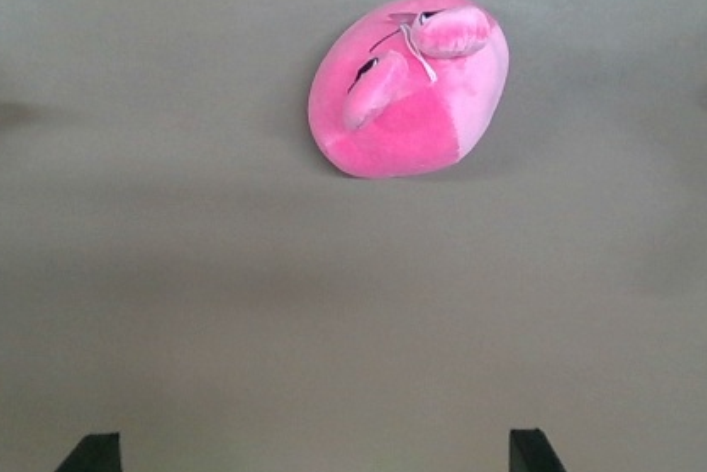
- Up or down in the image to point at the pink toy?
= up
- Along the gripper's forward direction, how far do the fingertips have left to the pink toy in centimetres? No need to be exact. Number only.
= 36
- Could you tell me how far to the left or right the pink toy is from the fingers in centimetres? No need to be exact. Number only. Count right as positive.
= 5
